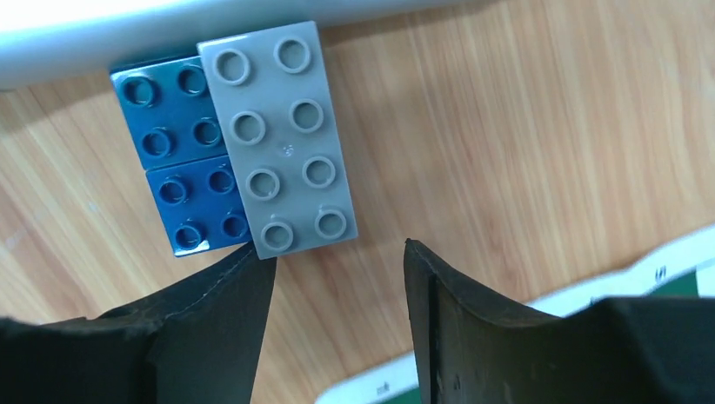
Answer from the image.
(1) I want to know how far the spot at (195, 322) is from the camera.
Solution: around 75 millimetres
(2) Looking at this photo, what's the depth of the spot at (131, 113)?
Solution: around 113 millimetres
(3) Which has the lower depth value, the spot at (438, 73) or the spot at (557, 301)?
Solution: the spot at (438, 73)
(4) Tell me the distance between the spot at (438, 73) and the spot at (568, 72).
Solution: around 55 millimetres
